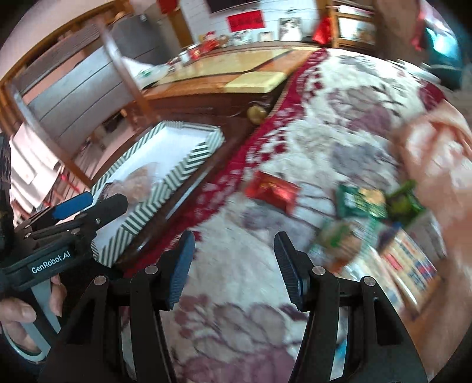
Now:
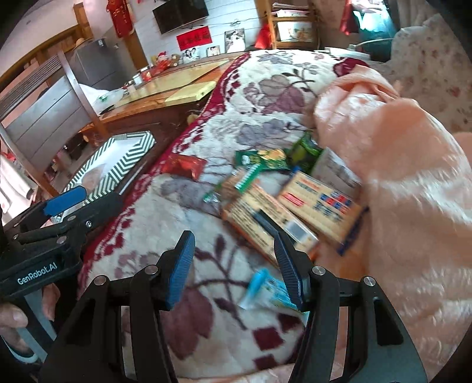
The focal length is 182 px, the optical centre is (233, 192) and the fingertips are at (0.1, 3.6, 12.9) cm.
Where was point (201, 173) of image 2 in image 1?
[295, 205]
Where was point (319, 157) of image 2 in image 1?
[418, 214]
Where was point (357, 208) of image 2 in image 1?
[437, 279]
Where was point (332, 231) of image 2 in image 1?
[415, 300]
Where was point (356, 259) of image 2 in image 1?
[422, 324]
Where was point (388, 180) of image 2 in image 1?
[468, 266]
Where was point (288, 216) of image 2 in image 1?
[389, 282]
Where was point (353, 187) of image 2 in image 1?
[441, 258]
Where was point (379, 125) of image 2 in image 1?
out of view
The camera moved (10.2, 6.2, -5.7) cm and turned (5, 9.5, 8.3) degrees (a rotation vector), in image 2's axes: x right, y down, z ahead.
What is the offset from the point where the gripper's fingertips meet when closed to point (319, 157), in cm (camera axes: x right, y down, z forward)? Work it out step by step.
Same point in image 1: (418, 214)
Lens distortion: too large to triangulate
Estimated depth ≈ 24.0 cm
Right of the camera ≈ 12.4 cm
Down from the camera ≈ -5.2 cm
Offset = (right, down, depth) − fingertips = (12.4, -5.2, 24.0) − (0.1, 3.6, 12.9) = (12.3, -8.8, 11.1) cm
Between the fingers? no
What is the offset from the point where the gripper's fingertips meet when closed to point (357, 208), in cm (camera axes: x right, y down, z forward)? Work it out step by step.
Same point in image 1: (437, 279)
Lens distortion: too large to triangulate
Estimated depth ≈ 17.8 cm
Right of the camera ≈ 14.6 cm
Down from the camera ≈ 1.8 cm
Offset = (right, down, depth) − fingertips = (14.6, 1.8, 17.8) − (0.1, 3.6, 12.9) = (14.5, -1.8, 4.9) cm
Between the fingers? no
